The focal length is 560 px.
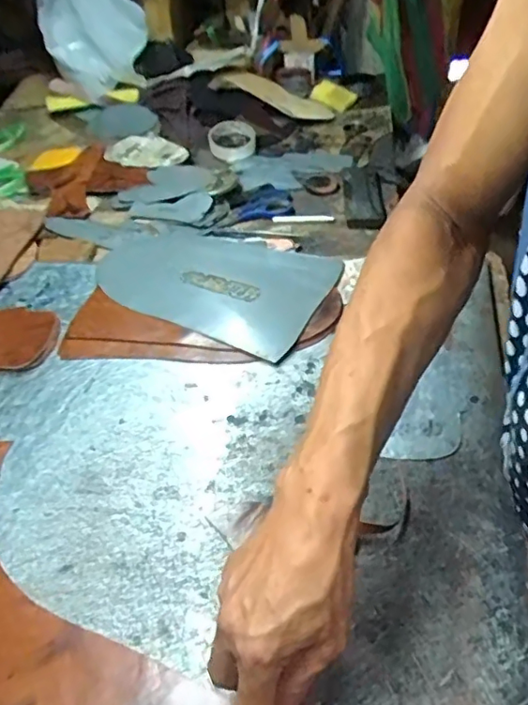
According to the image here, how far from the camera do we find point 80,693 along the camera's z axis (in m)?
0.390

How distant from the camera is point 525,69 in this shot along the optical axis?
0.286 metres

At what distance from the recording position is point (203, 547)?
45.2cm

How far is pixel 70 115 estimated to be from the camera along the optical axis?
114.3 centimetres

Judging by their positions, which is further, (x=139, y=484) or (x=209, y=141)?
(x=209, y=141)

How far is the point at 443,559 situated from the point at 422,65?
41.14 inches

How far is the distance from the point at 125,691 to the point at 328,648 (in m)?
0.161

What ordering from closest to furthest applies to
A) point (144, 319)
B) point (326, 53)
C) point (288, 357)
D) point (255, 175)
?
point (288, 357) < point (144, 319) < point (255, 175) < point (326, 53)

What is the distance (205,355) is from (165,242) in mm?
258

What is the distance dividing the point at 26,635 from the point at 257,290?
1.308ft

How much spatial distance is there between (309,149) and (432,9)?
44.8 cm

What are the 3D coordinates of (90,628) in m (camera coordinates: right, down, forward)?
(-0.128, 0.203, 0.420)

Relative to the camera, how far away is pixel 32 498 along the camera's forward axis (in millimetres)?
501

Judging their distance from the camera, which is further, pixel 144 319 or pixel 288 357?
pixel 144 319

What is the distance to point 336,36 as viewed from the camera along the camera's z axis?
3.820 feet

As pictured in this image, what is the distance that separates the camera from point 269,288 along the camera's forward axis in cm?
65.0

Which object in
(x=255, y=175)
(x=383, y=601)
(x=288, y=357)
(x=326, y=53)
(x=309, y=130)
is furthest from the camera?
(x=326, y=53)

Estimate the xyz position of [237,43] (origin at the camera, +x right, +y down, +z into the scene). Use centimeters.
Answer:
(-5.6, -65.9, 117.1)

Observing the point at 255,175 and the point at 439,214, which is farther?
the point at 255,175

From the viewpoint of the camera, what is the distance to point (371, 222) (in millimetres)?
770

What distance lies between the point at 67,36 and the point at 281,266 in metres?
0.771

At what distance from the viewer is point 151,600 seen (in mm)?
428

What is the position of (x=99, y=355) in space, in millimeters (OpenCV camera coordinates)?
(-182, 3, 621)
